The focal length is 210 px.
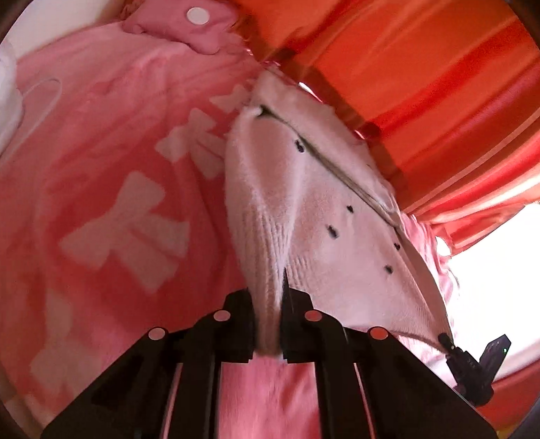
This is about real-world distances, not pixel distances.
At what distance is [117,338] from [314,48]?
60.0cm

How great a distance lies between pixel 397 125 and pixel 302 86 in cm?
28.9

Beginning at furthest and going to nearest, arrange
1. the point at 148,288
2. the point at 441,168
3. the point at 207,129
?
1. the point at 441,168
2. the point at 207,129
3. the point at 148,288

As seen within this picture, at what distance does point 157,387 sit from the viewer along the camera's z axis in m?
0.044

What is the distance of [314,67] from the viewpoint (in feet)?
1.421

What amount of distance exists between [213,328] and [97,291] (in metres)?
0.126

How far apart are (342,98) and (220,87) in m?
0.345

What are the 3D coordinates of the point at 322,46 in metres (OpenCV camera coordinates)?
(0.120, -0.398, 0.364)

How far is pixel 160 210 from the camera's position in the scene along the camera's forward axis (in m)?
0.180

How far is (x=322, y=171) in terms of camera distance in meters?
0.347

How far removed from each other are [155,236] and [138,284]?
0.046 metres

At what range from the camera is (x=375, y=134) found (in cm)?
55.5

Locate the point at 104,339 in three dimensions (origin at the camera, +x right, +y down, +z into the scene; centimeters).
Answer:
(-12.6, 9.1, 10.7)

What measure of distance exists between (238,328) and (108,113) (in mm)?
252

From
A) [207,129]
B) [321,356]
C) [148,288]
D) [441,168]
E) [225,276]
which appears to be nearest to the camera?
[321,356]

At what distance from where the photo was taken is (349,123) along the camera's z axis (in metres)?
0.540

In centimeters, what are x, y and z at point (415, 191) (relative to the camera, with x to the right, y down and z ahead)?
(42.9, -8.5, 52.4)

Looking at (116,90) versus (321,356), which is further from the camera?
(116,90)

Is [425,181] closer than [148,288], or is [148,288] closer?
[148,288]

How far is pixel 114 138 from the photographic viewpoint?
169mm

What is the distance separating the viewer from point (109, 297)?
0.125 meters

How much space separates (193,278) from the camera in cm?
17.5
